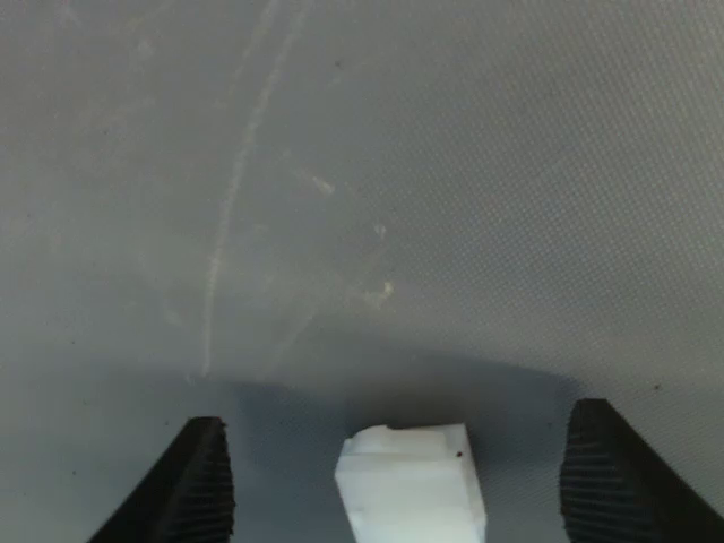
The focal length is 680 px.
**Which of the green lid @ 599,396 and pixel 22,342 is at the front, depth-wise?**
Green lid not found.

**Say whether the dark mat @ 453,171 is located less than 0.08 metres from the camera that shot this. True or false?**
False.

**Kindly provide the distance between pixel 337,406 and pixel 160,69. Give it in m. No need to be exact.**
0.07

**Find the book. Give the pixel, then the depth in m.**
Book not visible.

